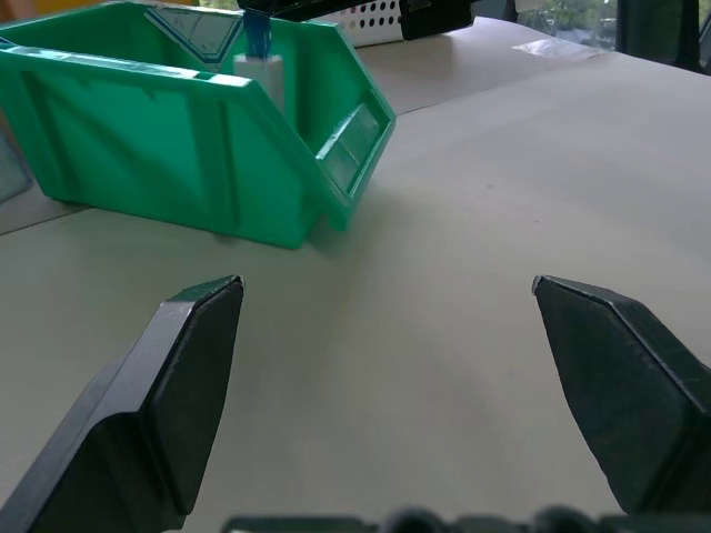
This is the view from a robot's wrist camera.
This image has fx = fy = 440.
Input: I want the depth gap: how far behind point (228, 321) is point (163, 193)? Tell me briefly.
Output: The camera's distance to point (163, 193) is greater than its distance to point (228, 321) by 11.6 centimeters.
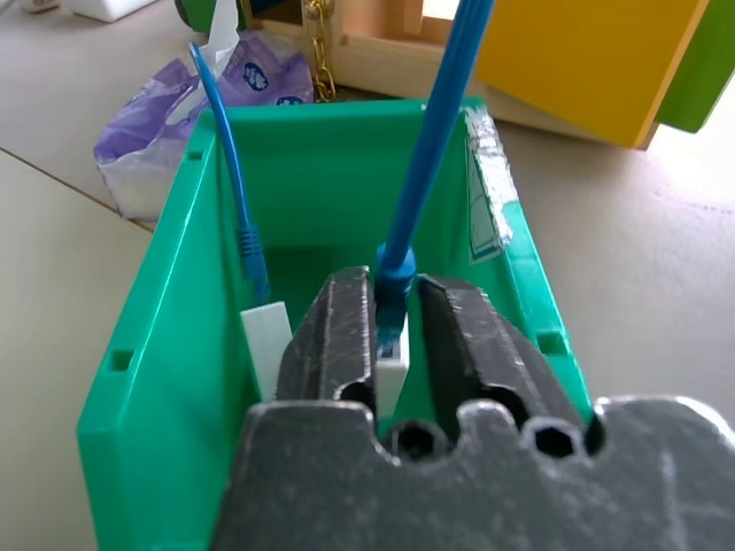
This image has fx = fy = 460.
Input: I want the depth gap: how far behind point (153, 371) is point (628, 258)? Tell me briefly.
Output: The camera's distance to point (628, 258) is greater than its distance to point (153, 371) by 11.4 centimeters.
